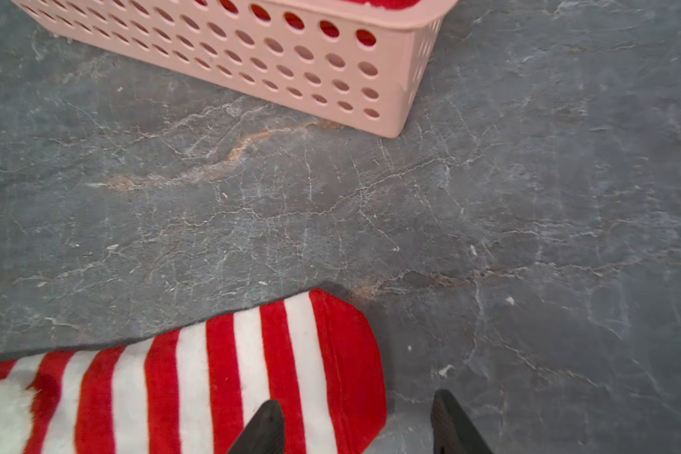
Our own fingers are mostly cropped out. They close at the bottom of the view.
[INFO] the striped Santa sock at column 68, row 442 lateral position vs fingertips: left: 14.4 cm
[INFO] distance from camera to the striped Santa sock at column 68, row 442: 15.7 cm
[INFO] lateral correction for the pink basket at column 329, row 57: left
[INFO] tool-frame up/down offset to the striped Santa sock at column 68, row 442: down: 6.4 cm
